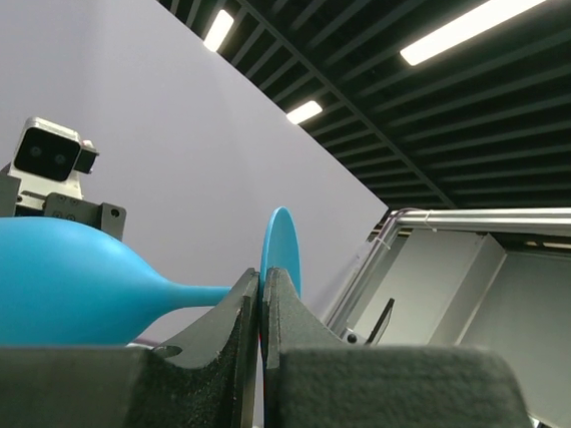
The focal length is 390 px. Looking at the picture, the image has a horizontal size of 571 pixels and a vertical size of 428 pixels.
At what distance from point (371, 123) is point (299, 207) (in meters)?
2.163

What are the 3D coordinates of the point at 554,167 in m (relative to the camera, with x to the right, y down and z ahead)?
(1.573, -0.269, 2.293)

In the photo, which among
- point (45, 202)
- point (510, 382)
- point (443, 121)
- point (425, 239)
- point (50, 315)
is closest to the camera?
point (510, 382)

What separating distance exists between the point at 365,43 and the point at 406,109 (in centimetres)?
58.5

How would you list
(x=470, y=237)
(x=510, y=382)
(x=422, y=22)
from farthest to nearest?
(x=470, y=237)
(x=422, y=22)
(x=510, y=382)

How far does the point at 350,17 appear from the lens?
2407mm

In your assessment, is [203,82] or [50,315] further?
[203,82]

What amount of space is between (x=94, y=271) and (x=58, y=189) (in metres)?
0.207

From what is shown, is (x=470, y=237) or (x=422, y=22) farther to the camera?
(x=470, y=237)

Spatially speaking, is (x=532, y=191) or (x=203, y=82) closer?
(x=203, y=82)

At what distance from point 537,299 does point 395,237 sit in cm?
240.0

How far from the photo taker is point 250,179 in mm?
857

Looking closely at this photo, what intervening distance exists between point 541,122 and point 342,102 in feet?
4.101

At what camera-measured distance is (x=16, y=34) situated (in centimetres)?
70.4

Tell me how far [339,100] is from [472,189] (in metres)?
1.203

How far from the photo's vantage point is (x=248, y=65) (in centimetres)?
347.3

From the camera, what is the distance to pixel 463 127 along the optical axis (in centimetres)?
257.4

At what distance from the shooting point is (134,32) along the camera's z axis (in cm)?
77.1

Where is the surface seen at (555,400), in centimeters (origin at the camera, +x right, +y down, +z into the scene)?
(161.5, 111.4, 229.8)

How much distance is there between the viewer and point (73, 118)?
73.5 cm

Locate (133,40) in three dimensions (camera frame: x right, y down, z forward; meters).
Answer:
(-0.297, -0.338, 0.771)

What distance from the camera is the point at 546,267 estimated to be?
285.2 centimetres

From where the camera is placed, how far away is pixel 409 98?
2.627m
